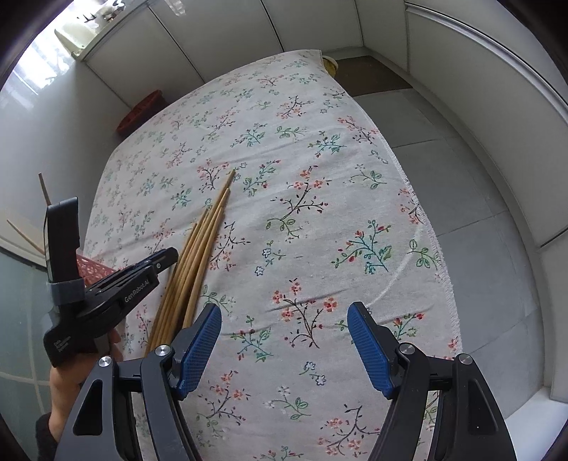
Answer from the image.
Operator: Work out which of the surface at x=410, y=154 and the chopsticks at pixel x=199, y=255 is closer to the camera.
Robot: The chopsticks at pixel x=199, y=255
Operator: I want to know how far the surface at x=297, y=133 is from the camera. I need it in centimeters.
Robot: Roughly 24.1 cm
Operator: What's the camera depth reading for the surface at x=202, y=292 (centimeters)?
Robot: Roughly 21.0 cm
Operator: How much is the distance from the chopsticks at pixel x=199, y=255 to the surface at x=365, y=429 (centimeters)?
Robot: Roughly 23.0 cm
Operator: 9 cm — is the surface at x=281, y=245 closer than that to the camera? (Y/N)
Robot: N
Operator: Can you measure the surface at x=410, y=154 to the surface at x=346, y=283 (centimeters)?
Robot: Roughly 56.5 cm
